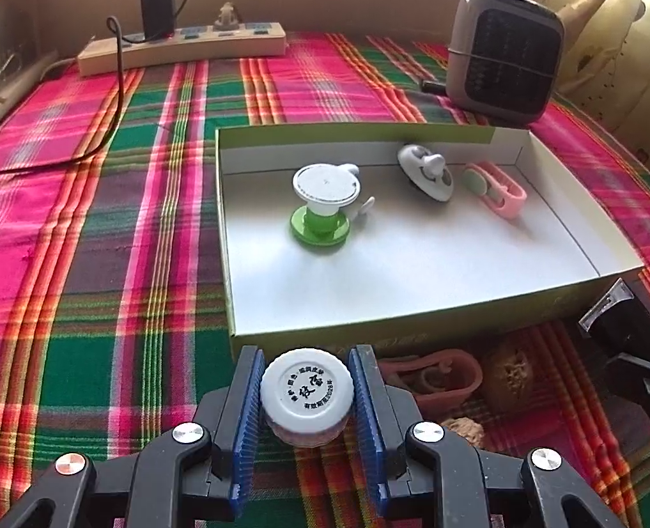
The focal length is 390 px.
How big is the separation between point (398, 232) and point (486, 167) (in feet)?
0.33

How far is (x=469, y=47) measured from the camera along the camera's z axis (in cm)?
31.2

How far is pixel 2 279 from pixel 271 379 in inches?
7.17

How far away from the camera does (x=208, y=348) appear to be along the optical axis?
16.6 cm

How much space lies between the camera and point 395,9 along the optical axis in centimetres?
53.0

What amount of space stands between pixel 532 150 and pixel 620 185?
0.514ft

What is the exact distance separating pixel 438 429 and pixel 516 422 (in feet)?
0.34

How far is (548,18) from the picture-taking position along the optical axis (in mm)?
279

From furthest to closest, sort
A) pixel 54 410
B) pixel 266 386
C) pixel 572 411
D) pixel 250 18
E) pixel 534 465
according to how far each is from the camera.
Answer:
1. pixel 250 18
2. pixel 572 411
3. pixel 54 410
4. pixel 266 386
5. pixel 534 465

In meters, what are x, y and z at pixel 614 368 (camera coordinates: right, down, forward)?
(0.123, 0.044, 0.130)

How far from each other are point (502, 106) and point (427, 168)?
188 mm

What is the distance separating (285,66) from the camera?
391 mm

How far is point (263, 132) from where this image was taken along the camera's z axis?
229 mm

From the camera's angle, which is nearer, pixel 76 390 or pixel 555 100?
pixel 76 390

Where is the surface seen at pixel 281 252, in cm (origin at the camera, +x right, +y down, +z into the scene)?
(-2.3, -0.6, 20.5)

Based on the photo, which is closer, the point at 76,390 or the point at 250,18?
the point at 76,390

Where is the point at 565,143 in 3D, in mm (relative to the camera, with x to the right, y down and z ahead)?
(269, -131, 363)

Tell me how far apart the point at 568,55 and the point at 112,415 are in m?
0.80

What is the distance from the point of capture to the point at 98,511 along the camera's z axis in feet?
0.20

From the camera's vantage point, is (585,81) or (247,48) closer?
(247,48)

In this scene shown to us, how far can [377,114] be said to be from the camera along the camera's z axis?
331 mm

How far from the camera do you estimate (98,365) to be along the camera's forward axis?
0.15m

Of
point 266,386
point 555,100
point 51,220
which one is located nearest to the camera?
point 266,386
